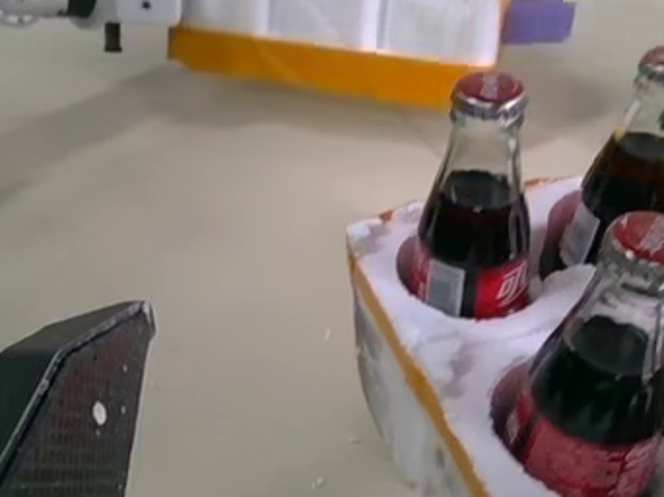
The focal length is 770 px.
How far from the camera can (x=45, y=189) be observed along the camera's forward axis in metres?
0.546

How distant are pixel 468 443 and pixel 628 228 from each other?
0.094 meters

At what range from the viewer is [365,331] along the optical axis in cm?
35.4

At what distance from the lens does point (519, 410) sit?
0.272 m

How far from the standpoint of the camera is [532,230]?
0.362m

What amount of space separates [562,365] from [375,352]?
112 mm

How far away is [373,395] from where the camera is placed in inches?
14.54

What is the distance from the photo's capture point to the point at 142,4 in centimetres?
55.3

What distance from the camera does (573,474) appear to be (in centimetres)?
25.9

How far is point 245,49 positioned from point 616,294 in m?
0.419

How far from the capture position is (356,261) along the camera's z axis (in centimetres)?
35.0

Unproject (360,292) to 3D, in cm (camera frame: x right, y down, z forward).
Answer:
(1.3, 2.0, 34.5)

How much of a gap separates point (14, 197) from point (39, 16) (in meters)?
0.126

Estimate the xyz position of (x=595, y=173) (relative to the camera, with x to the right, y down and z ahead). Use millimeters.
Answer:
(117, -33, 345)

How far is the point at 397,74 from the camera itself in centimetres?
57.8

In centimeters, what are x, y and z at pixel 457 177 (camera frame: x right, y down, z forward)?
(4.9, -2.8, 30.4)
